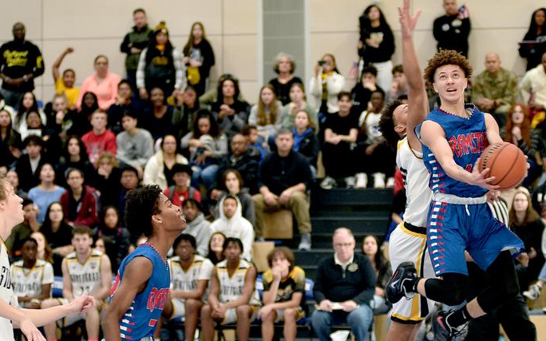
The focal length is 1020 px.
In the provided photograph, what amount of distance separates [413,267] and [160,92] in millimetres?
9268

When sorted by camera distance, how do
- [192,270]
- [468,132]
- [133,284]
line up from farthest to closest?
[192,270] > [468,132] > [133,284]

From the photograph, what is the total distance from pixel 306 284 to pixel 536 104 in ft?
17.4

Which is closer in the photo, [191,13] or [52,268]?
[52,268]

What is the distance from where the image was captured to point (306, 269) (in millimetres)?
12901

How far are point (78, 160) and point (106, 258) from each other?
3.00 meters

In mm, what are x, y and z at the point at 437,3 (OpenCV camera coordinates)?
(2714, -2746, 16795)

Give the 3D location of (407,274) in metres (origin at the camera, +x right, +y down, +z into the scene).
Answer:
(0.81, 0.63, 6.15)

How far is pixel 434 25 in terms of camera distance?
16.3 m

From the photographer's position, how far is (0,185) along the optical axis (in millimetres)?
5189

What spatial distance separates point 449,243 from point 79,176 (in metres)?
8.16

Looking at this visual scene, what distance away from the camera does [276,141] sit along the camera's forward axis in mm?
13221

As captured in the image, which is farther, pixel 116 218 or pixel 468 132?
pixel 116 218

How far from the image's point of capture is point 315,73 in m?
15.3

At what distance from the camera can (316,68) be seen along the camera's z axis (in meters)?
15.3

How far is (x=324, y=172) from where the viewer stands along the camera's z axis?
48.1 feet

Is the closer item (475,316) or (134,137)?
(475,316)

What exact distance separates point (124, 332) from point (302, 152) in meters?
8.93

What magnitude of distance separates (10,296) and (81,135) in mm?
10431

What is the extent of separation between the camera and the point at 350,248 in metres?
11.1

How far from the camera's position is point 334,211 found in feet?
45.7

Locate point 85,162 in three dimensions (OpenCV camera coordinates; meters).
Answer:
(-2.61, -0.11, 14.13)

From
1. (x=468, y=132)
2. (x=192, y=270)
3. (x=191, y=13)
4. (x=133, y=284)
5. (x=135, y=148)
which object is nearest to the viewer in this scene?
(x=133, y=284)
